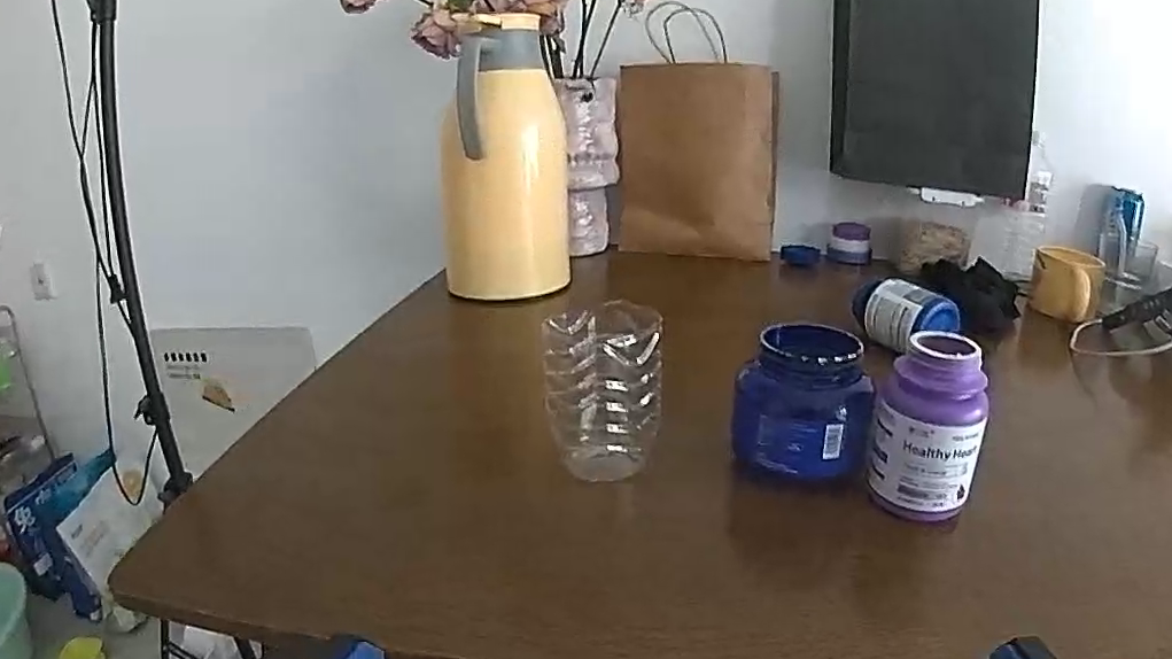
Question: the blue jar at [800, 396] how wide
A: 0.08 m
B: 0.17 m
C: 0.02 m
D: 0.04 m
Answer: A

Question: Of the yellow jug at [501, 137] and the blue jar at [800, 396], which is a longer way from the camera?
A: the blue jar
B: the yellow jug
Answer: B

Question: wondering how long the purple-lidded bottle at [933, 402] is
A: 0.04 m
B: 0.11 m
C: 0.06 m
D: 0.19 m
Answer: B

